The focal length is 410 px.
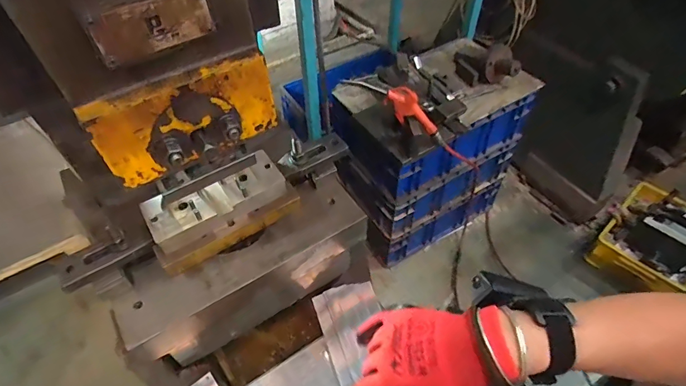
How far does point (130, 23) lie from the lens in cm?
31.1

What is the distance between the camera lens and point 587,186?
1429mm

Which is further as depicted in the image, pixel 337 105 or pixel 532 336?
pixel 337 105

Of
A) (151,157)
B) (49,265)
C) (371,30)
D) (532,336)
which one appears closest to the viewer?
(532,336)

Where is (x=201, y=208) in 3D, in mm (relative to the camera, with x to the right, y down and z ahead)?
(-192, 22, 552)

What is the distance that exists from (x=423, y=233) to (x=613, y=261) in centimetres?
55.6

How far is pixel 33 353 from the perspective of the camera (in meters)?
1.153

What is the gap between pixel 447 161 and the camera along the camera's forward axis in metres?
1.079

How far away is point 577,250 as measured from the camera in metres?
1.339

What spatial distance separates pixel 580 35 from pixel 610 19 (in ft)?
0.633

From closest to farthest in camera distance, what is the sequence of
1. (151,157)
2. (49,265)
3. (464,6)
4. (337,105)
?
(151,157) < (337,105) < (49,265) < (464,6)

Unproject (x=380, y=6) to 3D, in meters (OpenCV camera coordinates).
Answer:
(0.190, -0.941, 2.060)

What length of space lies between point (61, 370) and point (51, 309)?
178 mm

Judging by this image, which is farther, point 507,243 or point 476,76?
point 507,243

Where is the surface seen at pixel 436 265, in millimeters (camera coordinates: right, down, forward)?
(299, 232, 1298)

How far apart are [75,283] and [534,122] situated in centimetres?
142.8

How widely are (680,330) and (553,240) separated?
1.124m

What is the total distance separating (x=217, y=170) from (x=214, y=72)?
0.168 meters

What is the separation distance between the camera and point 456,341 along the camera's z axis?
0.328 meters

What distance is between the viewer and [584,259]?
131.5 cm

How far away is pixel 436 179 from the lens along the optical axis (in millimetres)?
1116

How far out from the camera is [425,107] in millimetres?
956

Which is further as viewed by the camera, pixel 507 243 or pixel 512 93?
pixel 507 243
